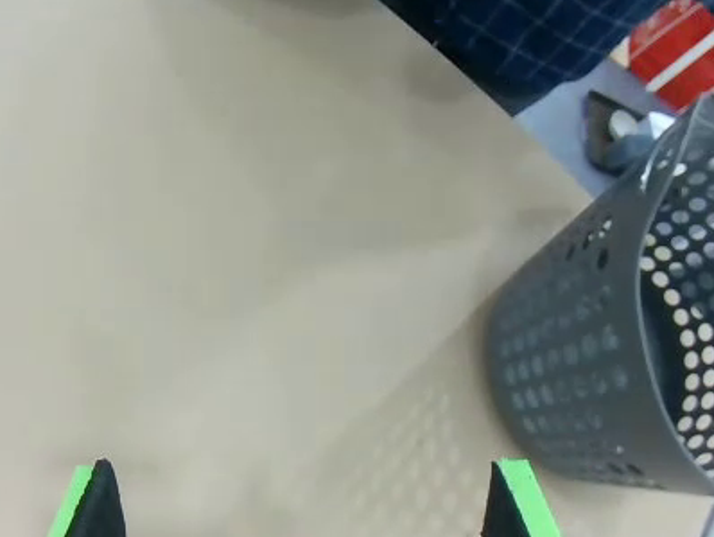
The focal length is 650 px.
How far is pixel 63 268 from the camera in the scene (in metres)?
0.410

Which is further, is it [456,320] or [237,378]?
[456,320]

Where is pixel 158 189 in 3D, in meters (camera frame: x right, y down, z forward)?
(-0.142, -0.057, 0.450)

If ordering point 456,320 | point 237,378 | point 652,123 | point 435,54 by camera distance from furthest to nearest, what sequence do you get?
point 652,123
point 435,54
point 456,320
point 237,378

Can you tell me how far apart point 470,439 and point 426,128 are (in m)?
0.260

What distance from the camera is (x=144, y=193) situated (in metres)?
0.446

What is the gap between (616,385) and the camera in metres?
0.337

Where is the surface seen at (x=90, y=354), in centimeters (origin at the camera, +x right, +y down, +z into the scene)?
(-17.4, 5.6, 39.9)

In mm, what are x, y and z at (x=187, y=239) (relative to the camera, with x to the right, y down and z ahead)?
(-119, -21, 446)

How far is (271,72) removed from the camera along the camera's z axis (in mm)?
514

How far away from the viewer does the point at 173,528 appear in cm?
38.3

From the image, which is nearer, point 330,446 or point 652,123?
point 330,446

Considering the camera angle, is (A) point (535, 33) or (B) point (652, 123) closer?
(A) point (535, 33)

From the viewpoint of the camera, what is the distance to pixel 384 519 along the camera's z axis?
0.432 metres

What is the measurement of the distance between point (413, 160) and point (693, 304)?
0.895 ft

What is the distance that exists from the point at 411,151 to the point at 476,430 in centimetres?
23.0

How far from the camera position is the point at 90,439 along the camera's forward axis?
382 mm

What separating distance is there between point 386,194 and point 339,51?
139mm

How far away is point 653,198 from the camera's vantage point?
32.0 cm

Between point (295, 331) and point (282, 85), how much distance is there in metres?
0.203

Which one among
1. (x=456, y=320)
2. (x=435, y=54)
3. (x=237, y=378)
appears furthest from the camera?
(x=435, y=54)

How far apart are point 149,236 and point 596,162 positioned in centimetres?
170.1

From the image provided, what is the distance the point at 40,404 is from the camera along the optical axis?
0.377 metres
